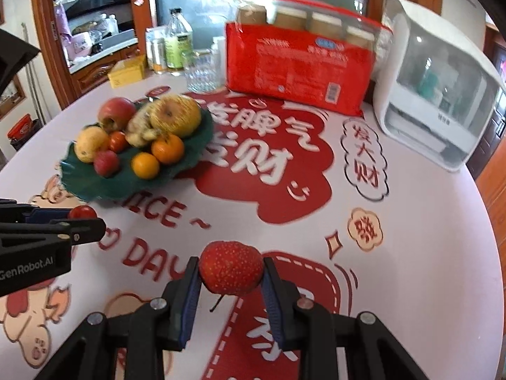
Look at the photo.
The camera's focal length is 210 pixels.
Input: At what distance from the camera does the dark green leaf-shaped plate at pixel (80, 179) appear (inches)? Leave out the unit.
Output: 9.4
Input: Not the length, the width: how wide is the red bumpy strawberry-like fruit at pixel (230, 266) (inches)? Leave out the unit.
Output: 1.3
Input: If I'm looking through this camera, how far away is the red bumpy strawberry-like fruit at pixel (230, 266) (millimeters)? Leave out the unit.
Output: 98
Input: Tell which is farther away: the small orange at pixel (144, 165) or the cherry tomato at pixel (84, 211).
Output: small orange
